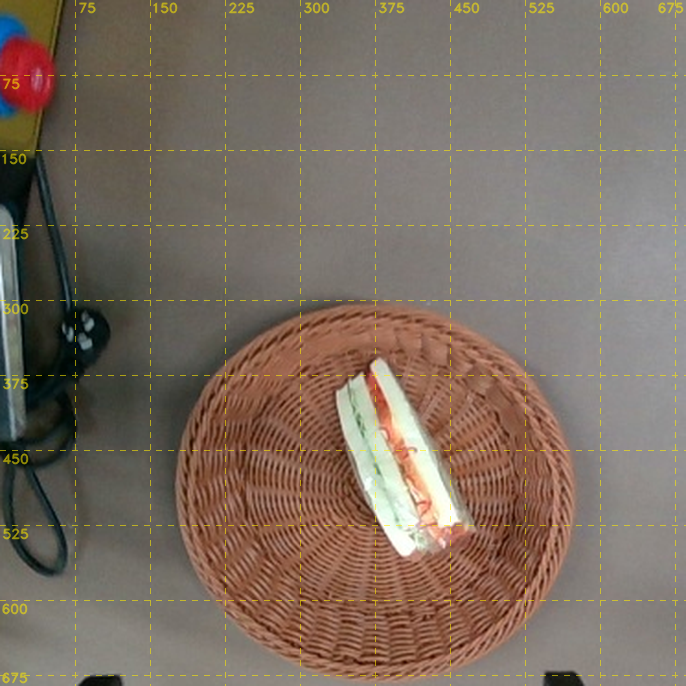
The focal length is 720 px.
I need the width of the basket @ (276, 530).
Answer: 0.294 m
